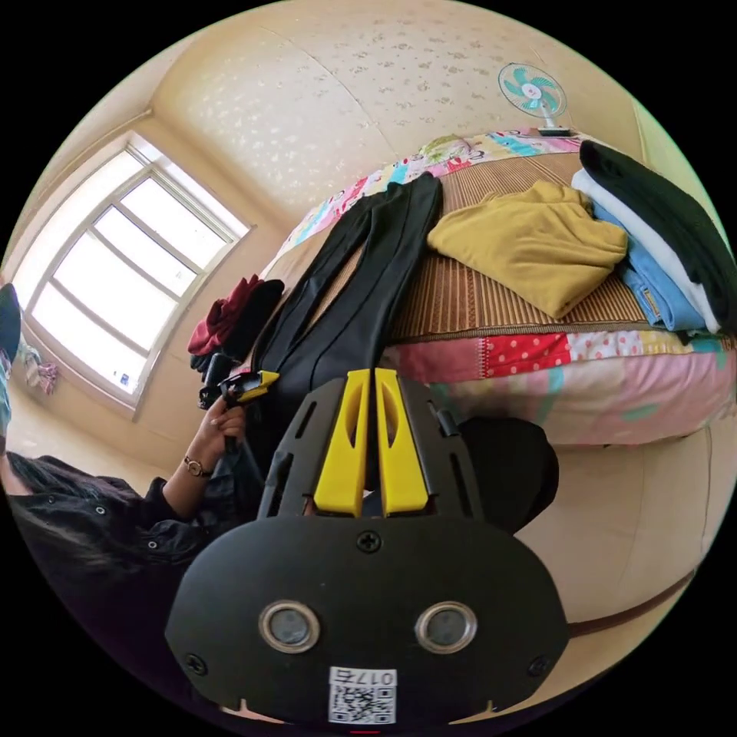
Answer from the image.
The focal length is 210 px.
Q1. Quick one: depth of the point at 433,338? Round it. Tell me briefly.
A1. Around 14 inches.

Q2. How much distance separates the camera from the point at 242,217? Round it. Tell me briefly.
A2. I'd say 70 inches.

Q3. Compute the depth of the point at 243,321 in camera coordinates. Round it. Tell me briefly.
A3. About 33 inches.

